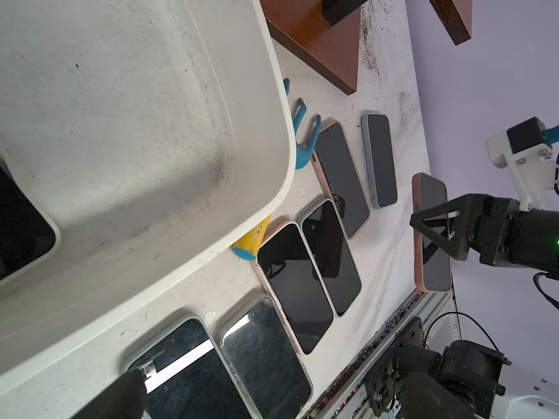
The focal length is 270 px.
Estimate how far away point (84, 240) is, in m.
0.202
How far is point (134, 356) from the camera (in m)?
0.219
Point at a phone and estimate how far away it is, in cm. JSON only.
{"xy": [319, 223], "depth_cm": 36.2}
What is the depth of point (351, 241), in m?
0.421
